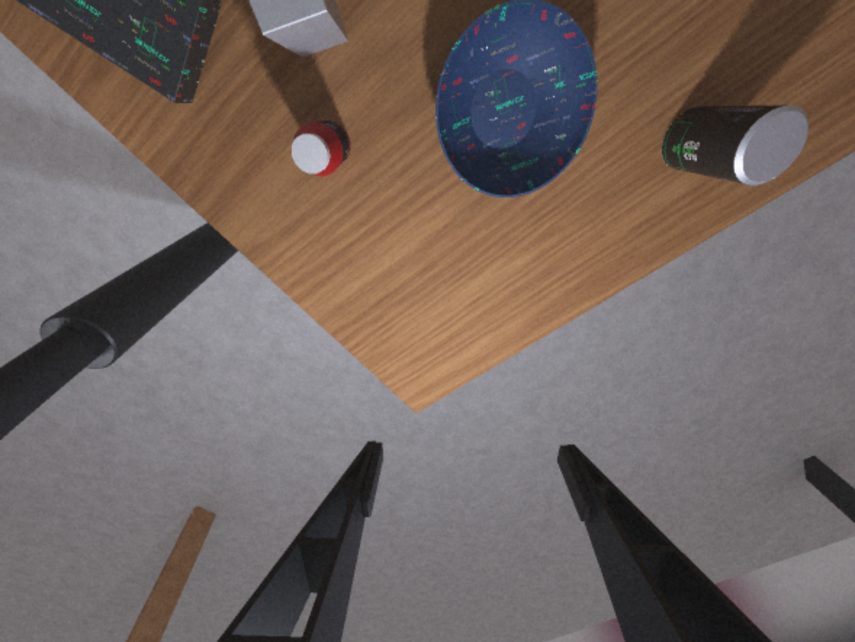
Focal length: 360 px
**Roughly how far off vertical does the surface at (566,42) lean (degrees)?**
32 degrees

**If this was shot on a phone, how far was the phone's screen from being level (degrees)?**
30 degrees

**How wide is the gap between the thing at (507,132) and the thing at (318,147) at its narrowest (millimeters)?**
95 millimeters

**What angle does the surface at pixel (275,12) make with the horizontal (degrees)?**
0 degrees

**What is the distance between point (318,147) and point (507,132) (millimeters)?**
226 millimeters

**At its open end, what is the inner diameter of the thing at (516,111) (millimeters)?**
158 millimeters

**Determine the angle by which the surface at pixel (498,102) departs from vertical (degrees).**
90 degrees

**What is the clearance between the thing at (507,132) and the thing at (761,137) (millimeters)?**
120 millimeters

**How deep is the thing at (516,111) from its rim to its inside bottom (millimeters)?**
51 millimeters

